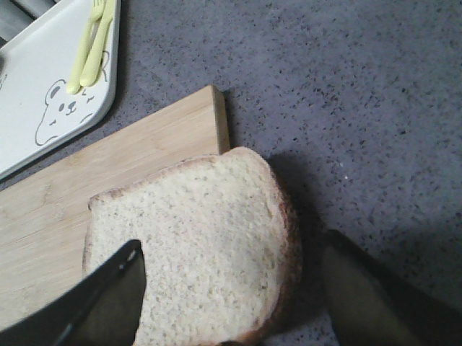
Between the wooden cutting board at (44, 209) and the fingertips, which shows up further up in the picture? The wooden cutting board at (44, 209).
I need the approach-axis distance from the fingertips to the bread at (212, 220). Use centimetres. 6.8
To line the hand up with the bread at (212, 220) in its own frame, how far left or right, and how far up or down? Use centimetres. left: 1.2, down: 2.3
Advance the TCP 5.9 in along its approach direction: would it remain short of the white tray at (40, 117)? Yep.
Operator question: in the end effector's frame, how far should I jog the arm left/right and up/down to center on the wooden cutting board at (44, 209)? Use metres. left: 0.162, down: 0.073
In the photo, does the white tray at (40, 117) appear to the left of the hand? Yep.
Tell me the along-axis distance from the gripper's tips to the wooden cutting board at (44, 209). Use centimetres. 17.5
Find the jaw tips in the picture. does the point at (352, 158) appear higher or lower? Higher.
